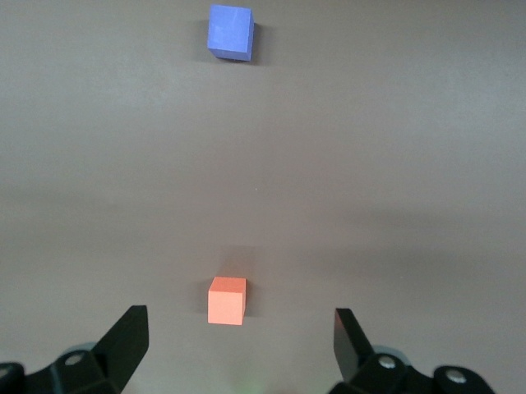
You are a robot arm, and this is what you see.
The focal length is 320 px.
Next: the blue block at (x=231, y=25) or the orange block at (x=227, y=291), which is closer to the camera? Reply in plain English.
The blue block is closer.
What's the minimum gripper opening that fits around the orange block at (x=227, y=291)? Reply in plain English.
I'd estimate 65 millimeters.
